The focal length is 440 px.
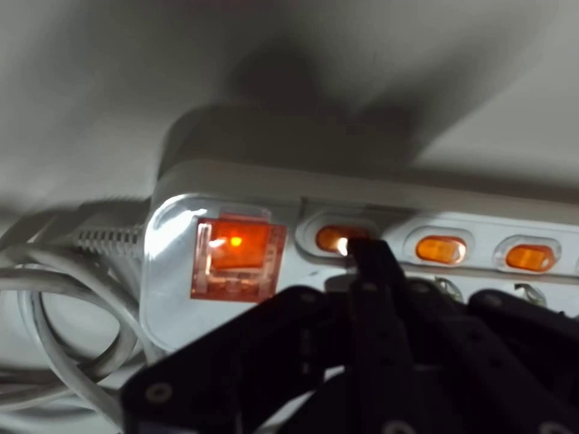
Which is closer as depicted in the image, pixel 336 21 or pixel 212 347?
pixel 212 347

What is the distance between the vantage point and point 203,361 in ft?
0.308

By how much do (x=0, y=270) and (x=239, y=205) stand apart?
0.309 feet

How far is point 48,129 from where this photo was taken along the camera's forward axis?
0.571 feet

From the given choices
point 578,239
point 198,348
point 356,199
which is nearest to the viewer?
point 198,348

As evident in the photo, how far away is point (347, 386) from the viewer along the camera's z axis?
90 mm

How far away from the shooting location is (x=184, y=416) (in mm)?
84

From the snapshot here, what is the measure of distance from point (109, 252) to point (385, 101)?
0.131 m

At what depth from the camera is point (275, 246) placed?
16.8 cm

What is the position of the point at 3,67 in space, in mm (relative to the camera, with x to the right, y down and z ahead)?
(-104, -55, 163)

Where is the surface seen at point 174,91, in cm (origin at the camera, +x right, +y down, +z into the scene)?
(-4.5, -4.9, 17.4)

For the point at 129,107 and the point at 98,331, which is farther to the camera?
the point at 98,331

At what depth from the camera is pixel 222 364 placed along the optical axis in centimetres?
9.3

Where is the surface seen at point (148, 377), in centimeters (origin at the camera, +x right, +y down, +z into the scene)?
(-2.8, 3.2, 8.9)

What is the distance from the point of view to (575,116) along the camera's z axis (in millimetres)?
202

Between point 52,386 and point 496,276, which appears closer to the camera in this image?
point 496,276

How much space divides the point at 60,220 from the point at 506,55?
20.2 cm

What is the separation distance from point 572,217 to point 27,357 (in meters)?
0.265

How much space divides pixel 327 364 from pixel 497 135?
0.137 metres

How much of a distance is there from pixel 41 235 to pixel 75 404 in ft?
0.328

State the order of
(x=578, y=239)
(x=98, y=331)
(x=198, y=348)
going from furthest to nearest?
1. (x=98, y=331)
2. (x=578, y=239)
3. (x=198, y=348)

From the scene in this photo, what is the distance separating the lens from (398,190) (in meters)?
0.190

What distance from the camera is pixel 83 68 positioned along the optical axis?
16.6 centimetres
